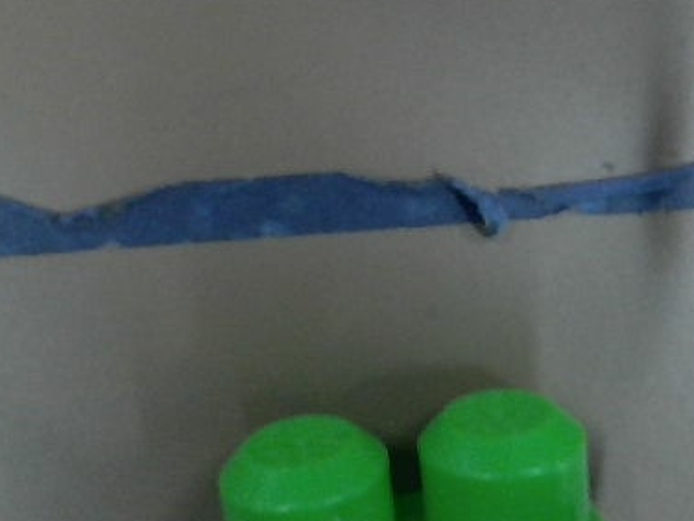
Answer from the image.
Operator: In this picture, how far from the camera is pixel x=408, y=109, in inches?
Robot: 5.4
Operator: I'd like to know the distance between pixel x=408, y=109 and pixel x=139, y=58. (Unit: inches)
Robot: 1.7
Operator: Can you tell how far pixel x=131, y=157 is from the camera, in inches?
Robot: 5.4
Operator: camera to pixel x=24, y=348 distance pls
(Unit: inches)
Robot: 5.7
